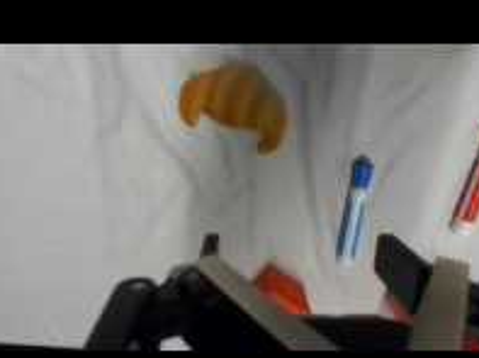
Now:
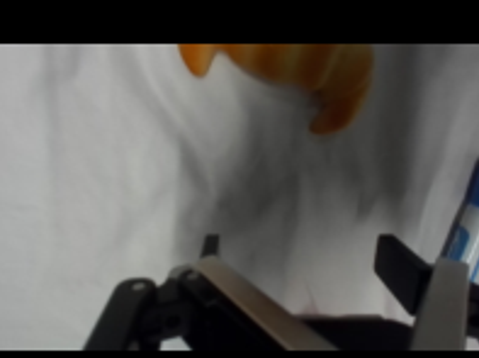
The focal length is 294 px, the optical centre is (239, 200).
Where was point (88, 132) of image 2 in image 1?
[128, 162]
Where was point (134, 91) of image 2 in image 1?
[155, 136]
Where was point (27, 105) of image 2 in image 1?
[90, 149]
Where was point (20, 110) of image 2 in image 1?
[86, 152]
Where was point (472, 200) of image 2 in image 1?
[353, 185]
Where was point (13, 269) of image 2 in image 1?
[80, 250]
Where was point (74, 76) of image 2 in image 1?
[118, 130]
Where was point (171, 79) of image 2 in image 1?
[176, 128]
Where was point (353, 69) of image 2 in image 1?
[275, 120]
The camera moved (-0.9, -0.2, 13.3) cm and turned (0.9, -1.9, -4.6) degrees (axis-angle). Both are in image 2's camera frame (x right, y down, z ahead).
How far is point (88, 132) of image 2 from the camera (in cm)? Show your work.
In image 1: (128, 162)
Lens distortion: small
With the camera's turn undone = (128, 162) rotated by (-0.9, 1.9, 4.6) degrees = (142, 159)
Shift in x = 142 − 88 = 54 px
Pixels from centre = 142 − 239 = -97 px
Depth = (focal length × move right − pixels from centre × move ahead) / shift = (294 × (-0.9) − (-97) × 13.3) / 54 = (-264.6 − (-1290.1)) / 54 = 1025.5 / 54 = 19.0 cm
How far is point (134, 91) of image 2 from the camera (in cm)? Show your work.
In image 1: (155, 136)
Lens distortion: small
With the camera's turn undone = (155, 136) rotated by (-0.9, 1.9, 4.6) degrees = (171, 135)
Shift in y = 135 − 91 = 44 px
Pixels from centre = 135 − 200 = -65 px
Depth = (focal length × move down − pixels from centre × move ahead) / shift = (294 × (-0.2) − (-65) × 13.3) / 44 = (-58.8 − (-864.5)) / 44 = 805.7 / 44 = 18.3 cm
